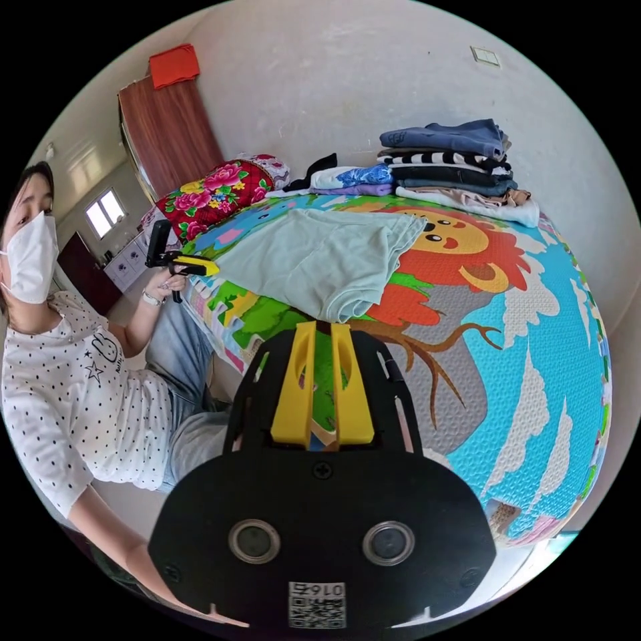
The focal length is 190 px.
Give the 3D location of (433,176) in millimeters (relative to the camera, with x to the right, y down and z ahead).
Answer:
(405, -549, 483)

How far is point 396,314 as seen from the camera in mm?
256

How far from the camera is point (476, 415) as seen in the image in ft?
0.475

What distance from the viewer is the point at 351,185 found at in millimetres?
719

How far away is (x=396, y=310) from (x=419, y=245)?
0.211 metres

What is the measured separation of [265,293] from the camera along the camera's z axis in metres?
0.360

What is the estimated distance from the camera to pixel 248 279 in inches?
16.87

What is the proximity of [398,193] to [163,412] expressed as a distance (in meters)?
1.170

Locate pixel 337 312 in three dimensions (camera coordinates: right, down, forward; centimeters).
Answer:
(2.0, -1.8, 24.3)

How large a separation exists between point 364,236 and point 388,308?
0.749 feet

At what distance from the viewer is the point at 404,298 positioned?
0.891 feet

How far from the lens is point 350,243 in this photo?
0.392 m

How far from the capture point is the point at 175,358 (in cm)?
63.9

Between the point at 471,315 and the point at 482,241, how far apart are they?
27.8 cm

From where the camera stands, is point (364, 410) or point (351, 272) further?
point (351, 272)

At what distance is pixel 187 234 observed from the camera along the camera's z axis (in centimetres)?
93.5

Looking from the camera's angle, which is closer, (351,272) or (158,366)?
(351,272)

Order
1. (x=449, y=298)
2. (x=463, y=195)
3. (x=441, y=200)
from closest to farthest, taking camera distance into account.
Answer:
(x=449, y=298)
(x=463, y=195)
(x=441, y=200)

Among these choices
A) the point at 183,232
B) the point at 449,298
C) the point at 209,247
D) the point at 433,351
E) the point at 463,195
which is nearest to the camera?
the point at 433,351

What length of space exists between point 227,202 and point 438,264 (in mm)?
1381

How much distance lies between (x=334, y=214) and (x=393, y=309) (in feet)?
1.512

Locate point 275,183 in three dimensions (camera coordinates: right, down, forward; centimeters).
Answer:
(-38.3, -115.9, 124.0)
